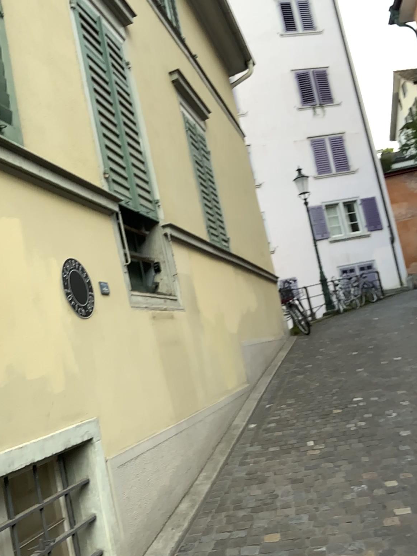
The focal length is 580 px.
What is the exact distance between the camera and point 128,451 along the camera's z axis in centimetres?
329

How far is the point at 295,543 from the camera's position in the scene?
2960 mm

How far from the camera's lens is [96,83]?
4390mm

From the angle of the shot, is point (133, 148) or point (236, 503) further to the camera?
point (133, 148)

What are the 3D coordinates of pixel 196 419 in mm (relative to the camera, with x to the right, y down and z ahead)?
(-99, 1118, 4560)

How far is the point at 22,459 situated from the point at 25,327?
0.61 metres

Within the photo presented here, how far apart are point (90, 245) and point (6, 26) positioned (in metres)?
1.28

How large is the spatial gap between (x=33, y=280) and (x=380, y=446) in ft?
8.93

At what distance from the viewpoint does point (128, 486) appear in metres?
3.18

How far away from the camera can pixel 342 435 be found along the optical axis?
14.8 ft

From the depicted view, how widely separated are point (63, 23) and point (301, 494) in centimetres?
349

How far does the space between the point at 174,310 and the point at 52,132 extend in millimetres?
1789

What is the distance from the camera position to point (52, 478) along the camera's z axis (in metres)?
2.87

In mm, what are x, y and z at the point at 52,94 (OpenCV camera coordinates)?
(-959, -1129, 3600)

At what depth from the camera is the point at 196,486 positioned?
4.03 m

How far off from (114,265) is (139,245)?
0.87m

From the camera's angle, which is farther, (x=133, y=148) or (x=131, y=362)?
(x=133, y=148)

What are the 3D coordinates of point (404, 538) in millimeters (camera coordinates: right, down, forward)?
(957, 1271, 2789)

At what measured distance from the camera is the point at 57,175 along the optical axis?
3.29 metres

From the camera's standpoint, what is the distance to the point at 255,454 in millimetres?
4518
